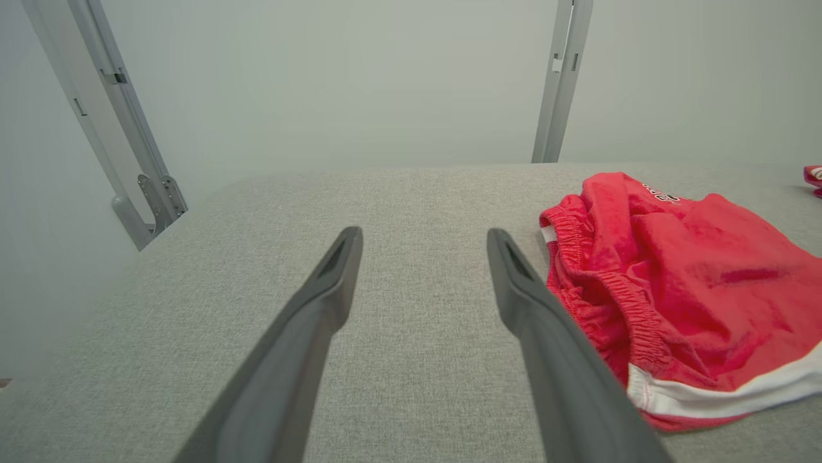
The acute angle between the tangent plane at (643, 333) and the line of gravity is 63 deg.
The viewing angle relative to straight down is 53 deg.
